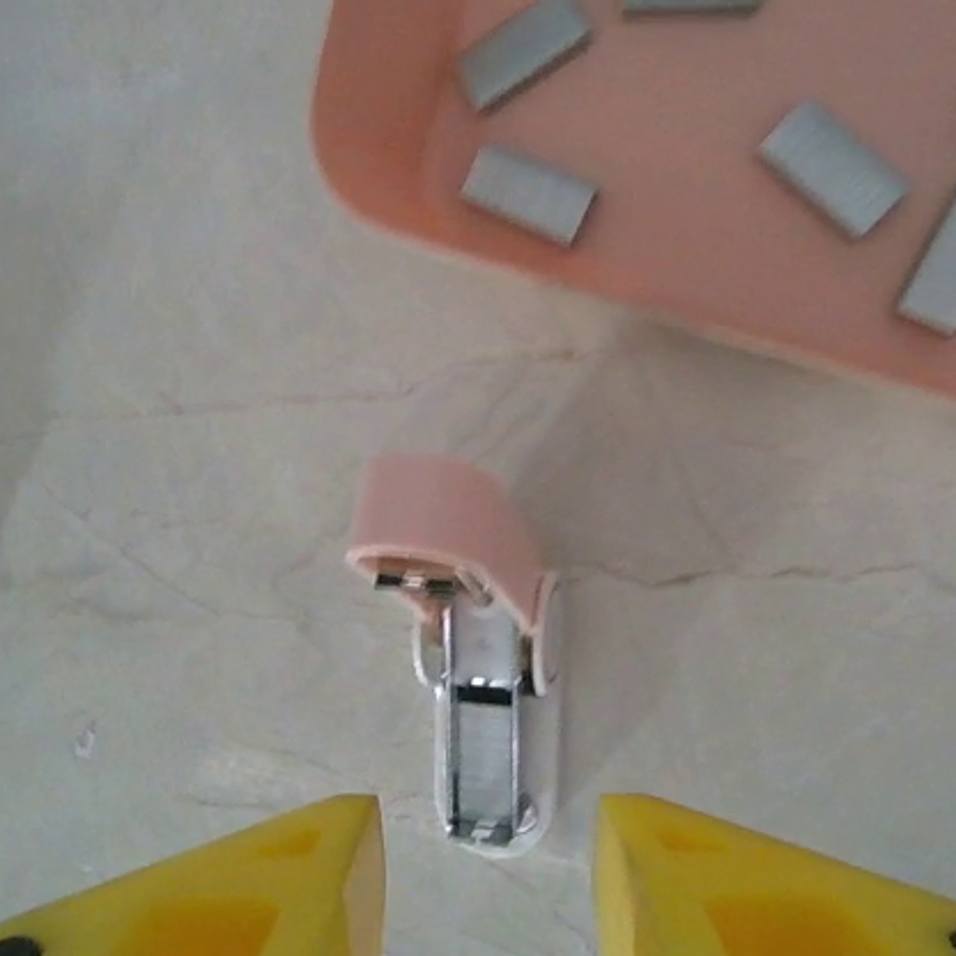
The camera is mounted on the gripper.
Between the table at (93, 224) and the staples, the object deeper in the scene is the table.
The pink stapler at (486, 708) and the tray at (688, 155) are 12.1 cm apart.
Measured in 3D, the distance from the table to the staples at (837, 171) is 17.2 cm.
